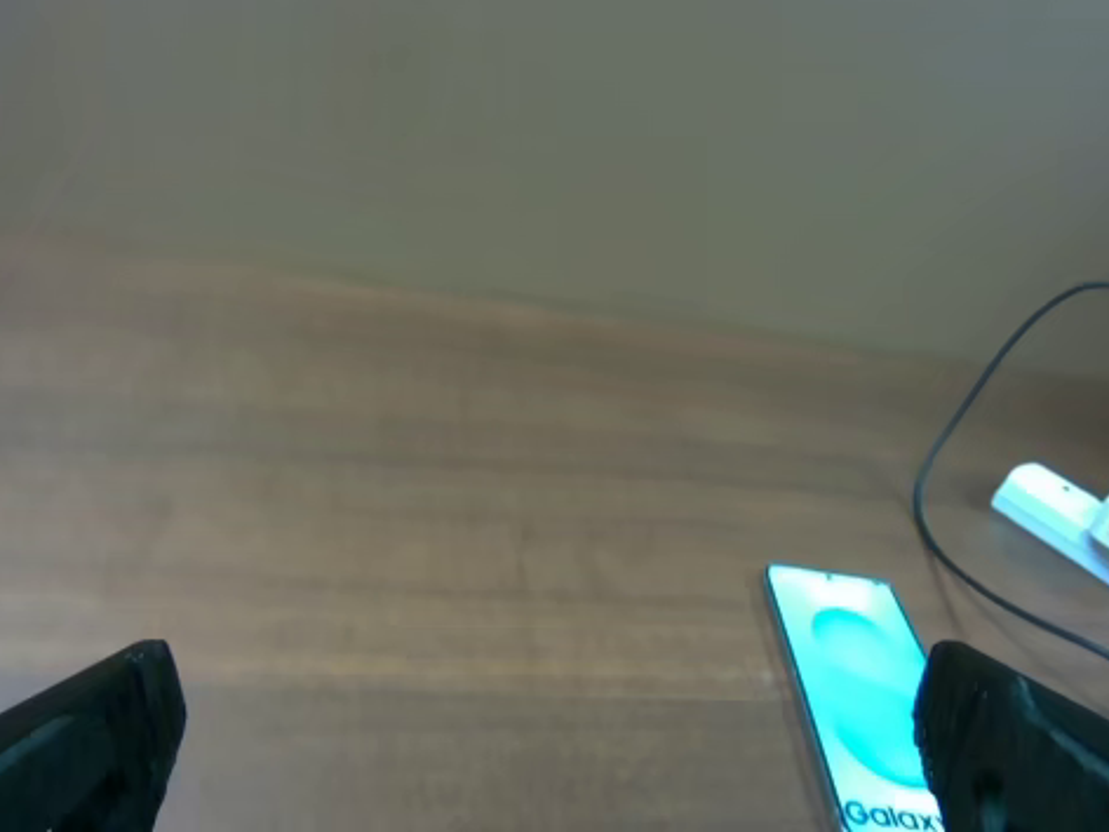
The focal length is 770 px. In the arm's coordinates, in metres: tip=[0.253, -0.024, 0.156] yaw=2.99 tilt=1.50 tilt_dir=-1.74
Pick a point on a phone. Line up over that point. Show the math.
Phone: pixel (856, 656)
Where the gripper would land: below the image
Gap right in the image ≈ 0.175 m
Gap up in the image ≈ 0.180 m
Image right, in the arm's axes = (cos(yaw), sin(yaw)) = (cos(2.99), sin(2.99)) = (-0.989, 0.151)
Image up, in the arm's axes = (-sin(yaw), cos(yaw)) = (-0.151, -0.989)
Move = gap right × image right + gap up × image up = 0.175 × (-0.989, 0.151) + 0.180 × (-0.151, -0.989) = (-0.200, -0.152) m
Target = tip + move = (0.253, -0.024) + (-0.200, -0.152) = (0.053, -0.176) m
Length of the move = √((-0.200)² + (-0.152)²) = 0.251 m
Lined up already (within 0.02 m)? 0.251 ≥ 0.02, so no
